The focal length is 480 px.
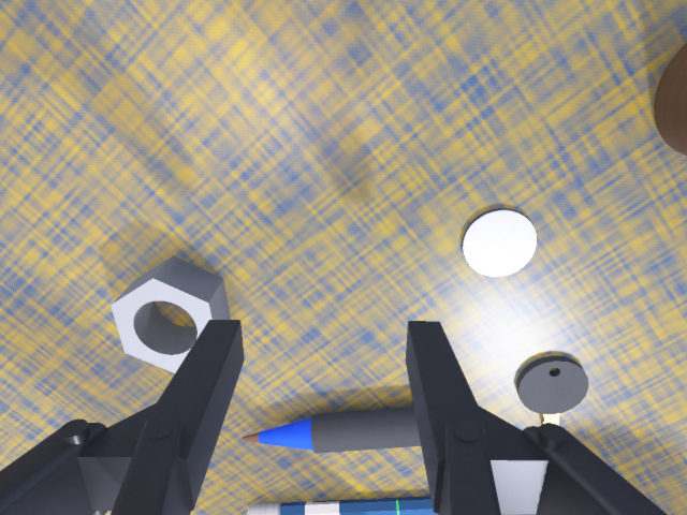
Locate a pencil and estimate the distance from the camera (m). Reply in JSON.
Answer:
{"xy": [349, 506], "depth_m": 0.205}

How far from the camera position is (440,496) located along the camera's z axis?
0.085 meters

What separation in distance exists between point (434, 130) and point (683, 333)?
4.50 inches

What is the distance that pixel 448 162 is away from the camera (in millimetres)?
145

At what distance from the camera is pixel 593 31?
0.129m

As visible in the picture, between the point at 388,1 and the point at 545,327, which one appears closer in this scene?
the point at 388,1

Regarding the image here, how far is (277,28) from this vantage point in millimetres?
132

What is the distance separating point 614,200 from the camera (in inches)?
5.82

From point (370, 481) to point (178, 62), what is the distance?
0.578ft

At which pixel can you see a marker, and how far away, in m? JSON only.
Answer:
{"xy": [346, 431], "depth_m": 0.177}

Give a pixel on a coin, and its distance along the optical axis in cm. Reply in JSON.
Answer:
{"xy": [499, 243], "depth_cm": 15.3}

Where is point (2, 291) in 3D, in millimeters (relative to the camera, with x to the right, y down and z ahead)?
(-123, 12, 173)

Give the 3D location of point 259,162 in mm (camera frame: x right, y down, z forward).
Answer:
(-26, -29, 148)

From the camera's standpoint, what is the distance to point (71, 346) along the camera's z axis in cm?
18.2

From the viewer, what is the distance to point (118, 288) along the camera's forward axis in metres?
0.170

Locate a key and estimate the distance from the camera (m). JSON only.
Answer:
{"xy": [552, 386], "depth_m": 0.175}

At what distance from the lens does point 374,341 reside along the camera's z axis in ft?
0.572

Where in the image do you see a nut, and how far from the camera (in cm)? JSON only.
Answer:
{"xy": [152, 327], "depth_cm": 16.6}

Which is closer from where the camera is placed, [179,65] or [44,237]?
[179,65]

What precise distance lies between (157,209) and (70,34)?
54mm

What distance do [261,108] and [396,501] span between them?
0.167 m

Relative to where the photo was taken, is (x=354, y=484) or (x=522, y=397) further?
(x=354, y=484)
